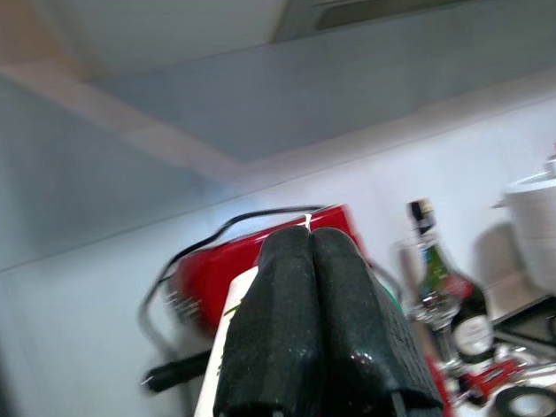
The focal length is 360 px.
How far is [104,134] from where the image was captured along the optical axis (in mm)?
532

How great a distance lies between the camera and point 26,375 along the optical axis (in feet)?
1.526

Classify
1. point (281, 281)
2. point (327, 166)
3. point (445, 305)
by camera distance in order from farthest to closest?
point (327, 166), point (445, 305), point (281, 281)

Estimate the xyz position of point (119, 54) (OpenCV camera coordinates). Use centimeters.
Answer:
(-21.9, -21.3, 49.5)

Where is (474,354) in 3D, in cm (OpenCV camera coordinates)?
(27.6, 20.6, 50.0)

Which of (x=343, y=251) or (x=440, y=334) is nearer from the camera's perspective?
(x=343, y=251)

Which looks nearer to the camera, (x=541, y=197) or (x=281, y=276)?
(x=281, y=276)

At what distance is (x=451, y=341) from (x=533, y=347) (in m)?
0.110

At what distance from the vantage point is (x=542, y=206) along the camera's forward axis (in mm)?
490

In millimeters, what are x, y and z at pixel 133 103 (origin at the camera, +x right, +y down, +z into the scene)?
(-222, -161, 548)

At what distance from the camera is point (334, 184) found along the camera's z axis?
61.5 cm

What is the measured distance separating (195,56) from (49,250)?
36.1 cm

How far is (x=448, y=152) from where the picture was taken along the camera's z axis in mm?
693

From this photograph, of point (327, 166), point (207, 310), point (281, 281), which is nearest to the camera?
point (281, 281)

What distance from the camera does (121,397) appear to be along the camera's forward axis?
48.3cm

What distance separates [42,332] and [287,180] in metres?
0.411

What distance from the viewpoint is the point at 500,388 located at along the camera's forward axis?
417mm

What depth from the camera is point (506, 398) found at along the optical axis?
39.0cm

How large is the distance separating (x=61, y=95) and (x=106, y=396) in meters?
0.430

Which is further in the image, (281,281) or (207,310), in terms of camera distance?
(207,310)

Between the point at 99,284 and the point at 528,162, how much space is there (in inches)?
32.79

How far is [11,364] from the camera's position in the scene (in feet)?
1.520
